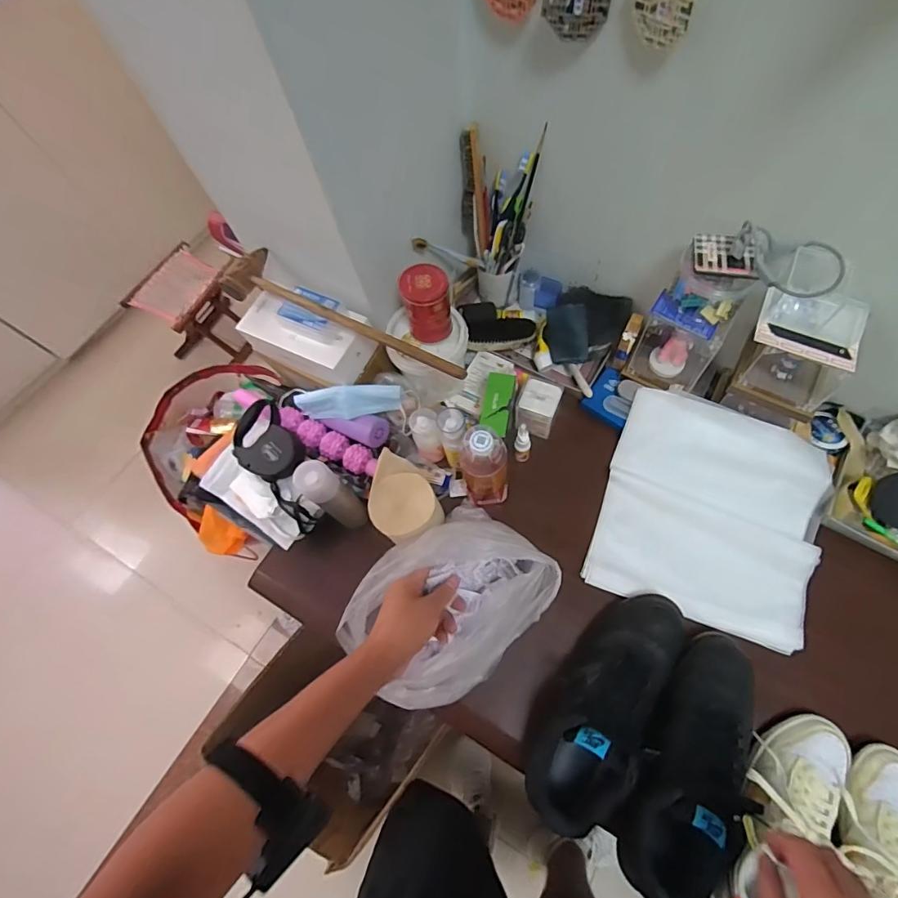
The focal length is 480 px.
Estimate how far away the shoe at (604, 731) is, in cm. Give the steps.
Edge pixels: (644, 595), (560, 837)
True span parallel to the image plane ≈ 32.5 cm
Span in the image = √((644 - 560)² + (837 - 595)²) = 256 px
Distance = focal length × true span / span in the image = 480 × 32.5 / 256 = 60.9 cm
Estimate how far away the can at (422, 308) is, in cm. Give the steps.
Edge pixels: (422, 263), (428, 343)
True span parallel to the image plane ≈ 12.1 cm
Span in the image = √((428 - 422)² + (343 - 263)²) = 80 px
Distance = focal length × true span / span in the image = 480 × 12.1 / 80 = 72.6 cm
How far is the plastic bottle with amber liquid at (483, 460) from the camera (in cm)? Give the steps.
Edge pixels: (481, 425), (481, 506)
True span parallel to the image plane ≈ 11.7 cm
Span in the image = 506 - 425 = 81 px
Distance = focal length × true span / span in the image = 480 × 11.7 / 81 = 69.3 cm
